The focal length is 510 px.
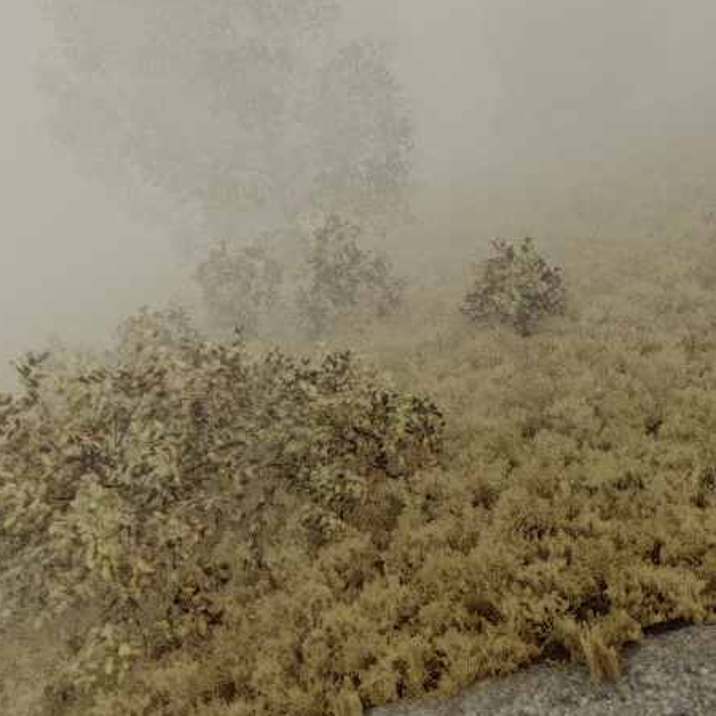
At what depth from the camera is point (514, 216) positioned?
71.6 feet

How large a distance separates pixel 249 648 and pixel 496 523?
316 cm

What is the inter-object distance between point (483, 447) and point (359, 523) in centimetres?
223

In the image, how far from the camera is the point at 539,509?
6171mm

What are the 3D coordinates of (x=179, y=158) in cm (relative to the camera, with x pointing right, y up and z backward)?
(-712, 788, -2213)

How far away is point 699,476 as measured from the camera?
5.98 meters

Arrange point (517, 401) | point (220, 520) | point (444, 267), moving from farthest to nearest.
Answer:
point (444, 267) → point (517, 401) → point (220, 520)

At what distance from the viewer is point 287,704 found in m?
4.71

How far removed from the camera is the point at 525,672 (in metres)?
4.31

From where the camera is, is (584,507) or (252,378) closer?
(584,507)

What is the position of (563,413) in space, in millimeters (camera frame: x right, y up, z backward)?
(3256, -900, -7823)

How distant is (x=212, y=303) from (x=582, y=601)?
46.0 ft

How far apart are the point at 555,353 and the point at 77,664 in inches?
347

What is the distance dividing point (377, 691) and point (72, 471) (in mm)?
3930

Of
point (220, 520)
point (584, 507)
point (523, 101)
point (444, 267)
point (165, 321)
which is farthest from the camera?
point (523, 101)

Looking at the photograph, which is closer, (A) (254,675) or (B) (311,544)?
(A) (254,675)

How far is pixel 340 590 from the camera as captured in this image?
20.3 ft

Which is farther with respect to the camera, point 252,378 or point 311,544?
point 252,378

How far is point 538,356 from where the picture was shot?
974 centimetres

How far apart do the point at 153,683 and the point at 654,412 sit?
7.61 meters

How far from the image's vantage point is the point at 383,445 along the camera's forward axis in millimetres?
6398

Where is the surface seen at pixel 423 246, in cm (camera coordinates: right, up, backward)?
(264, 429, -2064)

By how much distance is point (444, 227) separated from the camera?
2403cm
